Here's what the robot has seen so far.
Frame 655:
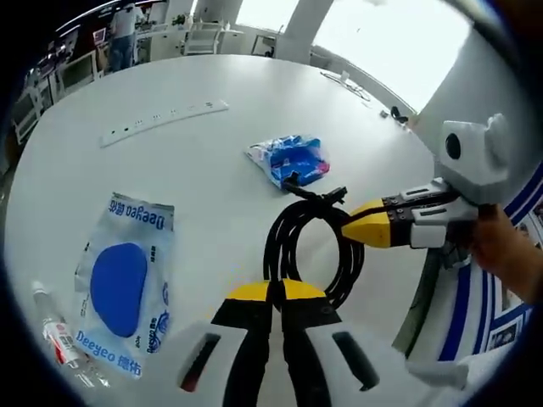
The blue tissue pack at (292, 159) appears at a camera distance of 304 mm.
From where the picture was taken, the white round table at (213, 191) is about 234 mm away.
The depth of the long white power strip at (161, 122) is 275 mm.
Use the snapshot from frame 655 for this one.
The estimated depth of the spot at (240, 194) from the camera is 246 mm.
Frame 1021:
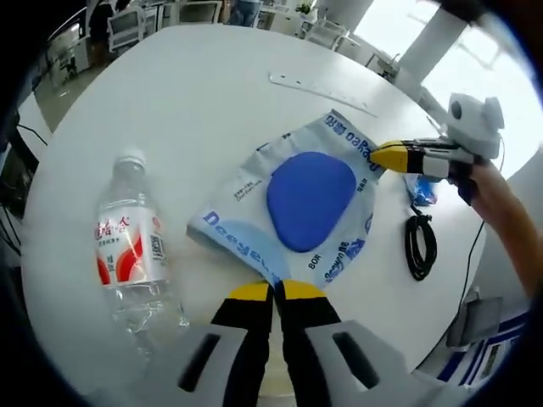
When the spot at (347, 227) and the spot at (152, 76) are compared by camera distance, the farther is the spot at (152, 76).
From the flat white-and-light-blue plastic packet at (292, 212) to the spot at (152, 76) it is 351 mm.
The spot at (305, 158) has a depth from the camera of 170 mm.
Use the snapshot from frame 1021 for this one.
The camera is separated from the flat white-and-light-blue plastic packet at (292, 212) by 147 mm.
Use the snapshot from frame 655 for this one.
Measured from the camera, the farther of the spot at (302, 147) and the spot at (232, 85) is the spot at (232, 85).
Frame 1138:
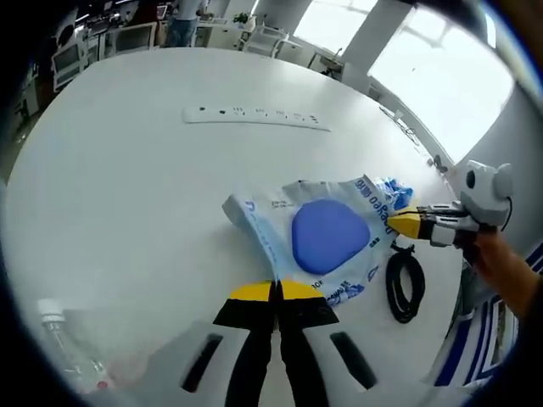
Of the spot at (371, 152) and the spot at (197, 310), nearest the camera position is the spot at (197, 310).
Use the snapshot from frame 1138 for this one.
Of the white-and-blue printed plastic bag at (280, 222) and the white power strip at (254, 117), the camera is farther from the white power strip.
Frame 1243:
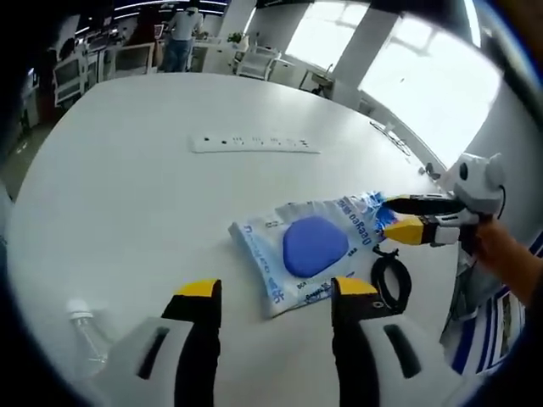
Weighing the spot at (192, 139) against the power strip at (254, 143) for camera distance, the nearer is the spot at (192, 139).
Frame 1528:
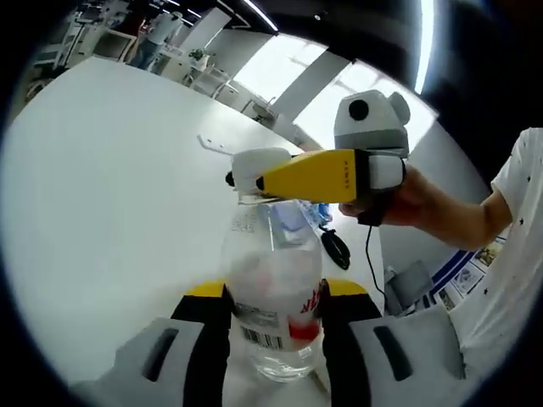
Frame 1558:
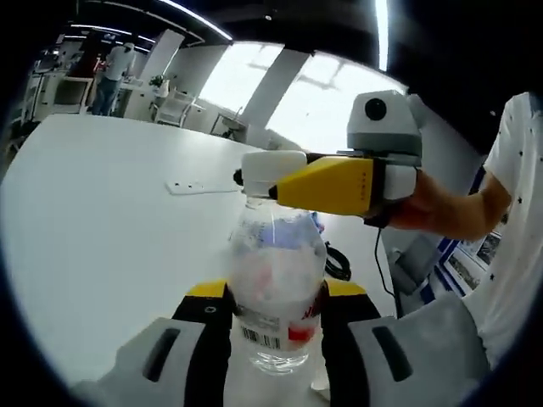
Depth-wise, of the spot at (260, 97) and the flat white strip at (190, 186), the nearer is the flat white strip at (190, 186).
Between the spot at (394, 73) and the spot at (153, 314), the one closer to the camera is the spot at (153, 314).
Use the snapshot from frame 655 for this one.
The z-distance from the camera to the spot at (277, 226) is 136 mm.
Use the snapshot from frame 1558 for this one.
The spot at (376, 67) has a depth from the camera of 1864 mm.
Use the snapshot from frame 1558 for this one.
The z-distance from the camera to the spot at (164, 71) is 3557 mm.
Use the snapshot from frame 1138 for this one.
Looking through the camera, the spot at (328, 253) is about 148 mm away.
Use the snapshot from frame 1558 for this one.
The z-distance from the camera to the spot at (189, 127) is 2830 mm.
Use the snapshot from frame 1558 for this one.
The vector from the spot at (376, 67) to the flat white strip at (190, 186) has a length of 3094 mm.
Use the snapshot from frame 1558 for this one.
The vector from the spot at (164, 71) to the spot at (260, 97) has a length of 3906 mm.
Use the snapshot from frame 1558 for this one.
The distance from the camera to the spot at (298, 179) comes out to 68 mm.
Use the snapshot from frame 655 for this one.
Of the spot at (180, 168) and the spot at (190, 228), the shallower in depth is the spot at (190, 228).
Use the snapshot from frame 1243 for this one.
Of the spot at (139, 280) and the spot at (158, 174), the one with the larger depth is the spot at (158, 174).
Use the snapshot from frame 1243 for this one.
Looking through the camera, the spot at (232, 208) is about 226 mm away.
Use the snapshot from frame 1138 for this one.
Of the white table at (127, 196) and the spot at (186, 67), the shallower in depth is the white table at (127, 196).
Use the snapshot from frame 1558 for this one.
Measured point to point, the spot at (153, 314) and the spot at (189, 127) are 3435 mm apart.
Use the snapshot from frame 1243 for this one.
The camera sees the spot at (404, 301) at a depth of 209 mm.
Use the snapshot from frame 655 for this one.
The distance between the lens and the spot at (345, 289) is 146 mm.
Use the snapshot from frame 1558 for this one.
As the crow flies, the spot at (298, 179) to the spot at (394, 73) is 3148 mm.
